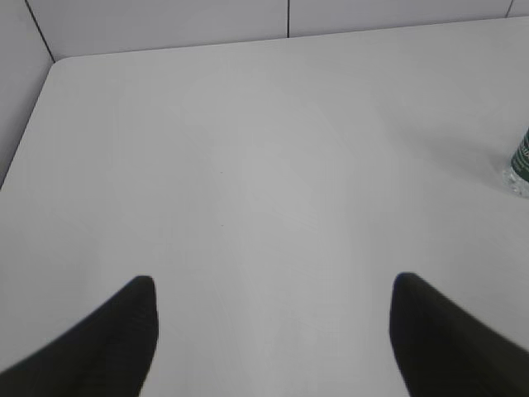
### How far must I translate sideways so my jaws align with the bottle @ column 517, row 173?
right 10.6 in

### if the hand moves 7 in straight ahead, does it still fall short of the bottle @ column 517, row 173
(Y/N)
Y

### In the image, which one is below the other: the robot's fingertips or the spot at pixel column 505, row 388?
the spot at pixel column 505, row 388

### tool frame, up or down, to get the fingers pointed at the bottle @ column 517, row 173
down

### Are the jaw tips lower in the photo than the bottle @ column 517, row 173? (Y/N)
Y

